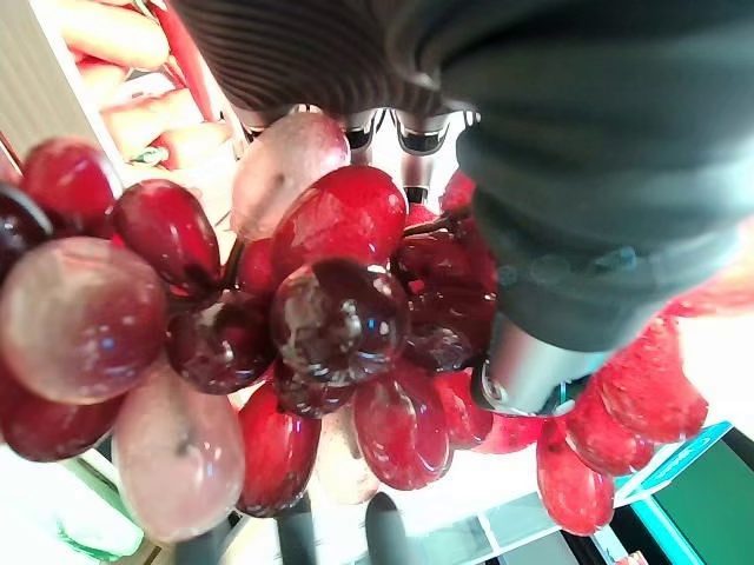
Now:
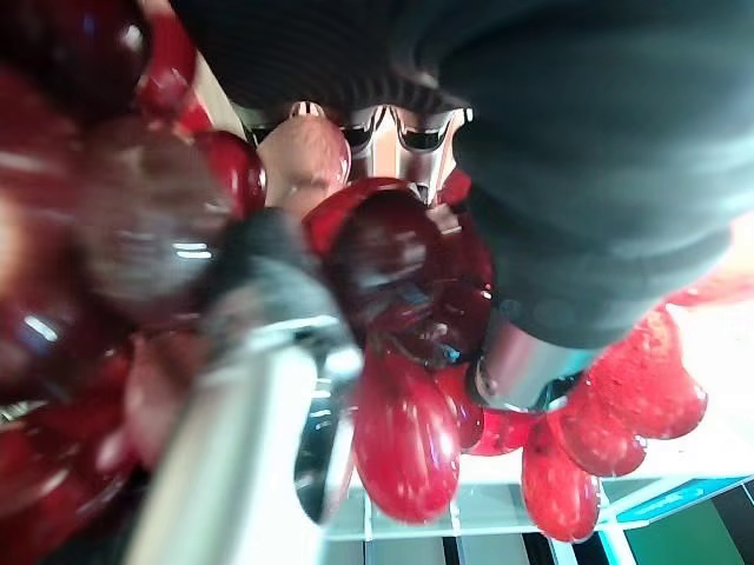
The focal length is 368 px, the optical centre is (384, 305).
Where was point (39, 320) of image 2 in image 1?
out of view
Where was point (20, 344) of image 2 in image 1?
out of view
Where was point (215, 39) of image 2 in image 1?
on the gripper
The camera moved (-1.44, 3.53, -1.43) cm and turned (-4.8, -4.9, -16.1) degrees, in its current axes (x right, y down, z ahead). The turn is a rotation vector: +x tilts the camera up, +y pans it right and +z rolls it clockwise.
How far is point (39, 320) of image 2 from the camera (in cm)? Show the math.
Match in image 1: out of view, so can't triangulate
Estimated depth ≈ 6.1 cm
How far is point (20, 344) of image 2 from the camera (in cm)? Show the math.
Match in image 1: out of view, so can't triangulate
Estimated depth ≈ 6.1 cm
